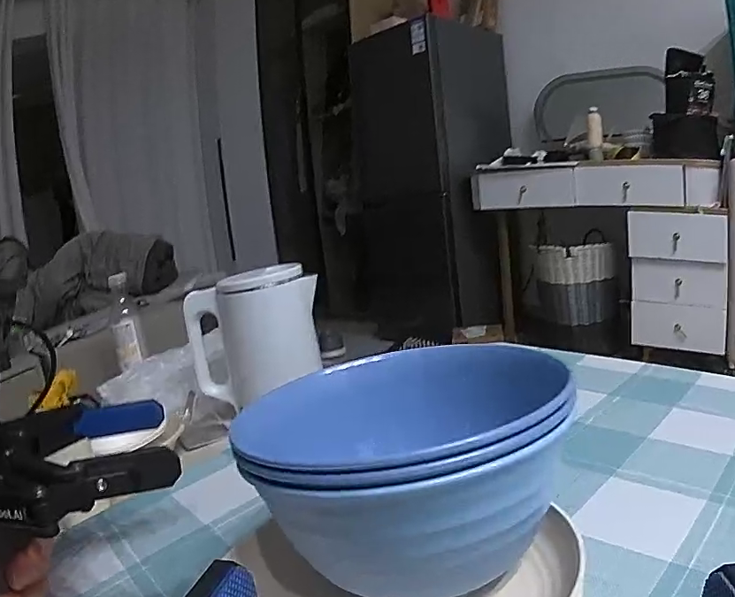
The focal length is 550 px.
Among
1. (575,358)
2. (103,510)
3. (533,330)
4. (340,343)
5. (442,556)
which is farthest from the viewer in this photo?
(340,343)

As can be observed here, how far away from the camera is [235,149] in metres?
3.27

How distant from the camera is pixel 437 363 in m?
0.33

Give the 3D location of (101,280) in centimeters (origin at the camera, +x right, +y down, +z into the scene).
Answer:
(-95.9, -10.8, 177.8)

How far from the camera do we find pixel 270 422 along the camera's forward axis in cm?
28.1

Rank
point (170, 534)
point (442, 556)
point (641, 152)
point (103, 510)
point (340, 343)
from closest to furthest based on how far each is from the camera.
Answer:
point (442, 556) < point (170, 534) < point (103, 510) < point (641, 152) < point (340, 343)

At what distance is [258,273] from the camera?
0.80 meters

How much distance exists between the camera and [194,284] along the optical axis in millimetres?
1870

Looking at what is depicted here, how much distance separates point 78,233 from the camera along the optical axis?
295.8cm

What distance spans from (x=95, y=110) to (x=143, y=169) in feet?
1.72

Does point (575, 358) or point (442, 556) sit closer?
point (442, 556)

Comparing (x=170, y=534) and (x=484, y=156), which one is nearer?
(x=170, y=534)

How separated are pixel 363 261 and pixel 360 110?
75.5cm

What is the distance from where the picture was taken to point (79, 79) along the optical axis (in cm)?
278.1

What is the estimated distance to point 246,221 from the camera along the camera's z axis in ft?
10.90

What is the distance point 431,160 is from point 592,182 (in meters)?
0.68

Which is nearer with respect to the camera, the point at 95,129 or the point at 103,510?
the point at 103,510

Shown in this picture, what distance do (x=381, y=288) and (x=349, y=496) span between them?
7.821 feet

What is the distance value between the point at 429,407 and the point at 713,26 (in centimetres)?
218.0

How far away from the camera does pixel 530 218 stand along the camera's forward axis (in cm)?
232.3

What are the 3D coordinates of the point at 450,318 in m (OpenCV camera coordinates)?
(0.347, 0.085, 2.244)

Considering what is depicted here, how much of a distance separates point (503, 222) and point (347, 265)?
3.154 feet

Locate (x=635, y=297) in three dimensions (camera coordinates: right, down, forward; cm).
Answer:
(90.6, -2.9, 169.3)
